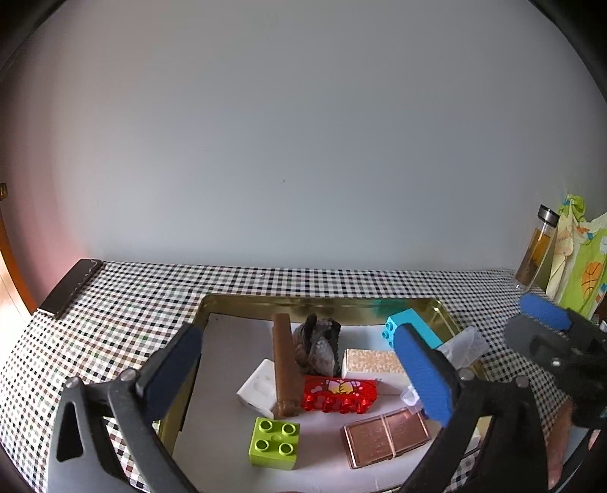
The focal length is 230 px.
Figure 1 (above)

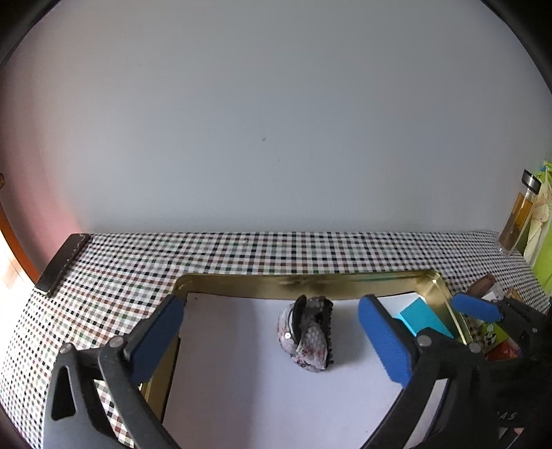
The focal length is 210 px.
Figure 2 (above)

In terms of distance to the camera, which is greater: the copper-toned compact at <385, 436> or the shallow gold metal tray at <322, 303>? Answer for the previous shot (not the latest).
the shallow gold metal tray

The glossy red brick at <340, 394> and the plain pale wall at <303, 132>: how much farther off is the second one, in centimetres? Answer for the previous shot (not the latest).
12.5 cm

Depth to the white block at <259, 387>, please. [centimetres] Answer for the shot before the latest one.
16.8 cm

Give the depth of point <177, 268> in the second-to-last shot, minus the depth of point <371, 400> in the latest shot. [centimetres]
22.4 cm

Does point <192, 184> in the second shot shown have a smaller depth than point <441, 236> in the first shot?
yes

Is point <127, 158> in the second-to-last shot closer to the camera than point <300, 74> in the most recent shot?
no

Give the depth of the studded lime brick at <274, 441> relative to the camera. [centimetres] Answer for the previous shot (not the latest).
11.4 cm

